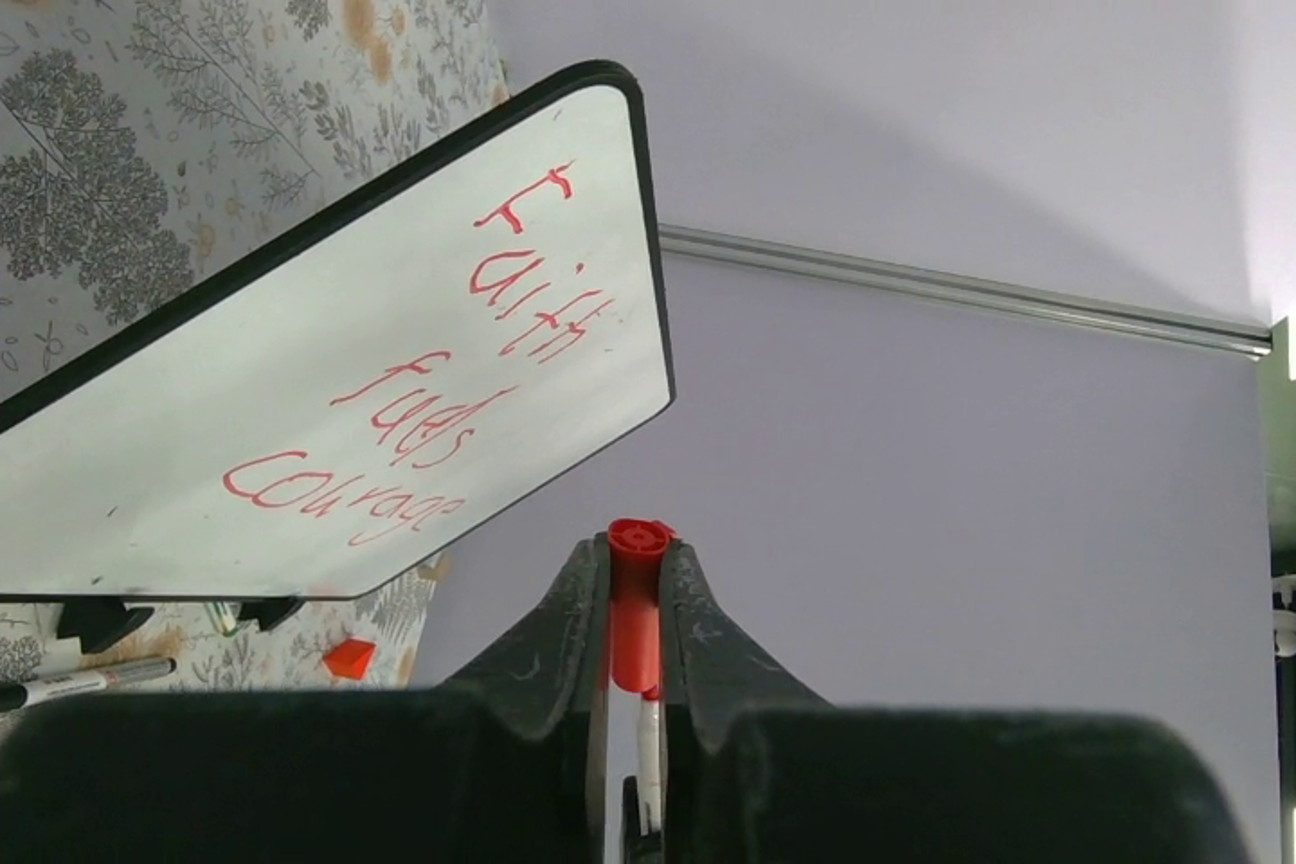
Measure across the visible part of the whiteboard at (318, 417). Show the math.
Actual span: about 29.0 cm
Opposite edges: (24, 593), (653, 217)
Span in pixels = sqrt((653 - 24)^2 + (593 - 217)^2) = 733 px
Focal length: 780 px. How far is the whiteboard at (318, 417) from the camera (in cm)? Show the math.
Distance from the camera = focal length * actual span / span in pixels = 780 * 29.0 / 733 = 30.9 cm
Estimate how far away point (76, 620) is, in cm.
34.8
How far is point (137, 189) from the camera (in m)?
0.347
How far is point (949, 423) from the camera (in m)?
0.961
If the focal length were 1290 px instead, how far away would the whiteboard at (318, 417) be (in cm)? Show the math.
Distance from the camera = focal length * actual span / span in pixels = 1290 * 29.0 / 733 = 51.0 cm
